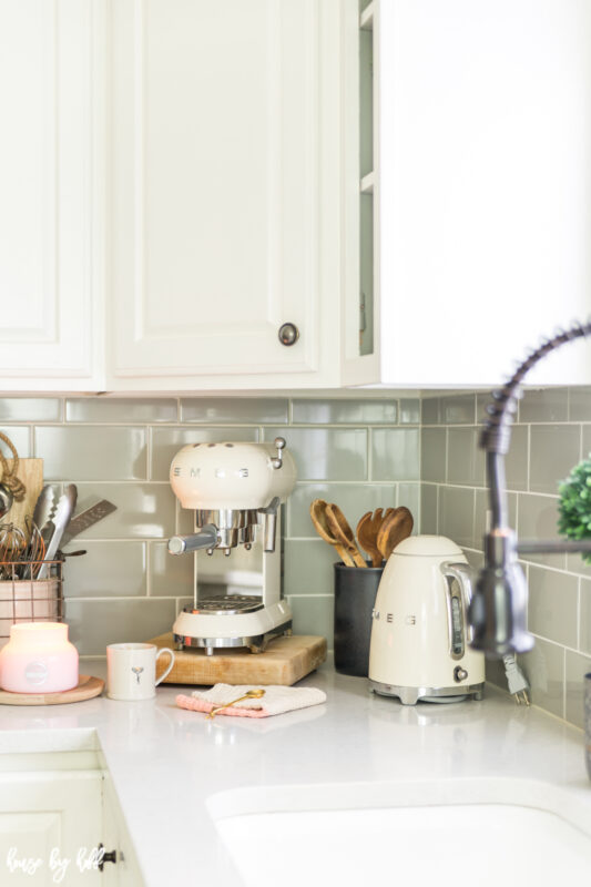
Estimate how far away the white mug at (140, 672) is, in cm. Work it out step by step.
Opposite edges: (106, 665), (174, 665)
Actual size across the view ≈ 11.3 cm
Size in the image = 174 - 106 = 68 px
Focal length ≈ 1070 px
Depth = focal length × actual size / size in the image = 1070 × 11.3 / 68 = 177.8 cm
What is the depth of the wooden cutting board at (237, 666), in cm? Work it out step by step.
Opposite edges: (148, 642), (326, 645)
Actual size across the view ≈ 31.2 cm
Size in the image = √((326 - 148)² + (645 - 642)²) = 178 px
Depth = focal length × actual size / size in the image = 1070 × 31.2 / 178 = 187.6 cm
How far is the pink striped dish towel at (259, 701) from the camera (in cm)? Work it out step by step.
Opposite edges: (176, 699), (323, 704)
Actual size across the view ≈ 24.0 cm
Size in the image = √((323 - 176)² + (704 - 699)²) = 147 px
Depth = focal length × actual size / size in the image = 1070 × 24.0 / 147 = 174.7 cm
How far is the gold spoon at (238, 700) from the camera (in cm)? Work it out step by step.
Opposite edges: (207, 712), (265, 690)
Actual size across the view ≈ 10.1 cm
Size in the image = √((265 - 207)² + (712 - 690)²) = 62 px
Depth = focal length × actual size / size in the image = 1070 × 10.1 / 62 = 174.3 cm
